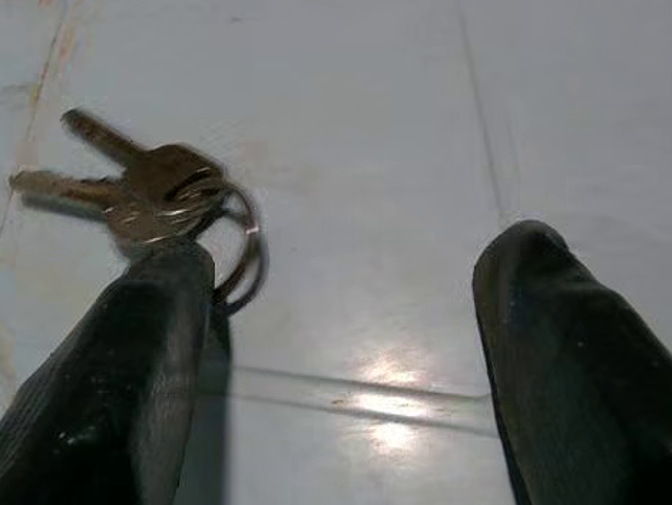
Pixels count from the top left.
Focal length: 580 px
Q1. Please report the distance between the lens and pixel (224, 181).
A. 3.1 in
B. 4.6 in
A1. B

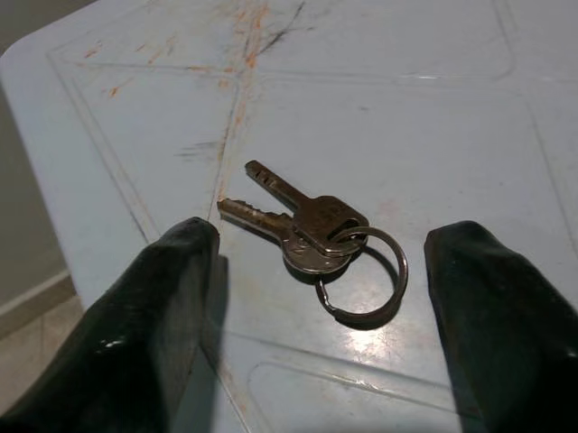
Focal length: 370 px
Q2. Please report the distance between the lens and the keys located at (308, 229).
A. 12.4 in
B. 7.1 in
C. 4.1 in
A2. C

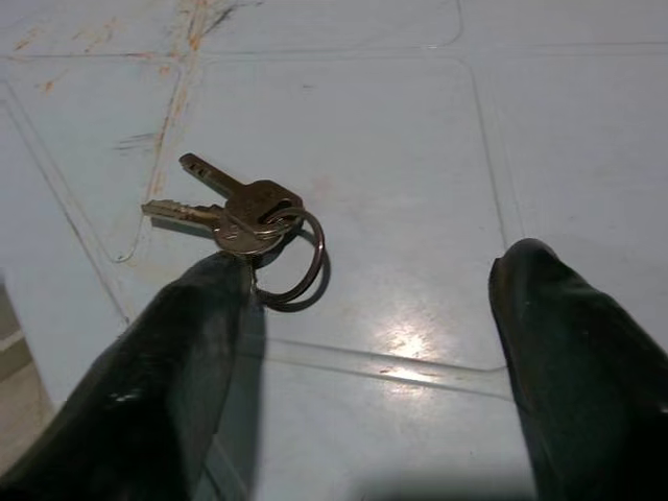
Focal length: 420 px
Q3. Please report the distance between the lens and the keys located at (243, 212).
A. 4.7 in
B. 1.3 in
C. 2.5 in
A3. A

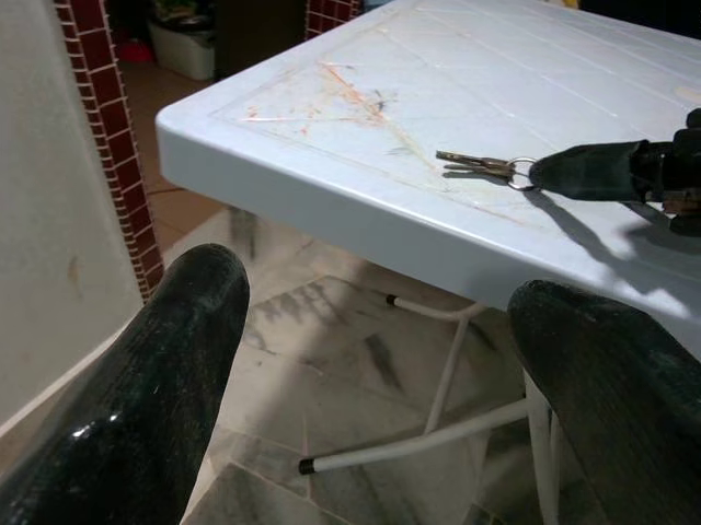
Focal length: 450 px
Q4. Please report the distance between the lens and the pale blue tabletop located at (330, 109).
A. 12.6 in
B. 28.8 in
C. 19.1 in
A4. A

